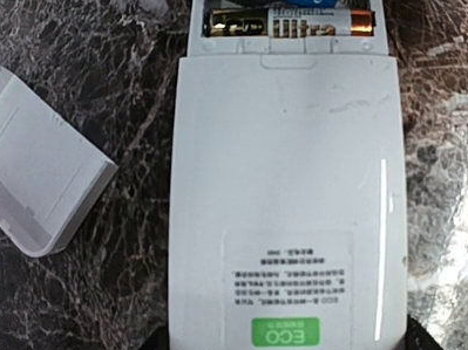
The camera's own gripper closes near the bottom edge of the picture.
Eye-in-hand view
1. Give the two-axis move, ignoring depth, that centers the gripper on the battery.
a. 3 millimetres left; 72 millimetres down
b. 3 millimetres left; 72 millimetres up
b
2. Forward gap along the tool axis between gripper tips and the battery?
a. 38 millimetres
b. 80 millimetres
a
